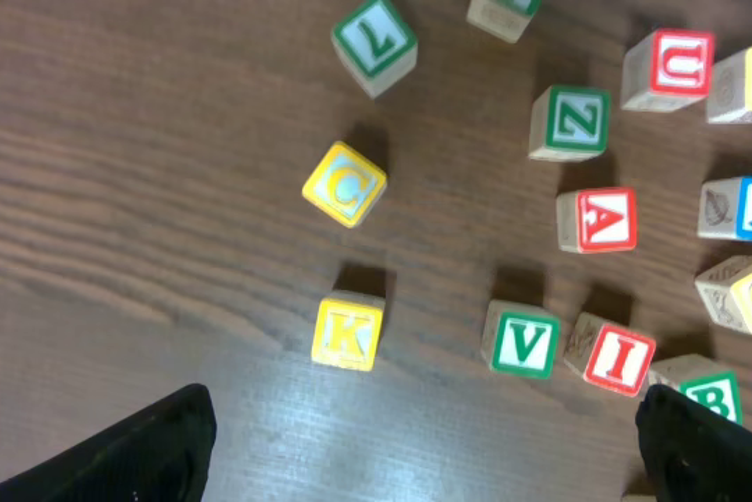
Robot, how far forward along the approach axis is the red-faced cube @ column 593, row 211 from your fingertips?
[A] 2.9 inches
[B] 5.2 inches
B
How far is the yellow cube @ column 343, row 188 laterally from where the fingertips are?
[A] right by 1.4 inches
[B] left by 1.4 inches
B
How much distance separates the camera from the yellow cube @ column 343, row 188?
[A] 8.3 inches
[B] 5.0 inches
A
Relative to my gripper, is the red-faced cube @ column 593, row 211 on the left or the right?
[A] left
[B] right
B
